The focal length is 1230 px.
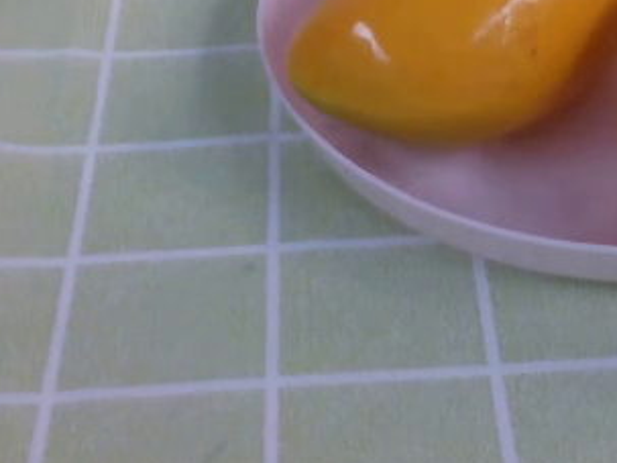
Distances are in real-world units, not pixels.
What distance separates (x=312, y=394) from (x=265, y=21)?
108 millimetres

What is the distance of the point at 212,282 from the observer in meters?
0.281

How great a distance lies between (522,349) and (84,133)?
12.9cm

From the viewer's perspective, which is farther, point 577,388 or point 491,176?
point 491,176

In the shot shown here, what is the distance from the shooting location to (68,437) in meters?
0.256

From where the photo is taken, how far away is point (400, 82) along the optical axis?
270 mm

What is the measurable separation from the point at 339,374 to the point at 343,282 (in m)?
0.025

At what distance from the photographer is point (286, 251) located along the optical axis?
0.938 ft

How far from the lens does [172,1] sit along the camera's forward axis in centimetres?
35.8

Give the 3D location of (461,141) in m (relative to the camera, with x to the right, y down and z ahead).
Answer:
(0.035, -0.021, 0.283)

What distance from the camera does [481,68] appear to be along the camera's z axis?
26.8 cm

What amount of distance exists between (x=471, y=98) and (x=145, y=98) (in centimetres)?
9.8

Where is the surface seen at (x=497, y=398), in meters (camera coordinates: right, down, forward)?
(0.039, 0.034, 0.253)

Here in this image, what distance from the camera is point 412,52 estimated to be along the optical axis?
268mm

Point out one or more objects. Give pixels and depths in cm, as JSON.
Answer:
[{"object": "pink plate", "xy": [563, 215], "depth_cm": 28.4}]

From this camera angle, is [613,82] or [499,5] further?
[613,82]

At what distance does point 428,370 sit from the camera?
0.259 m
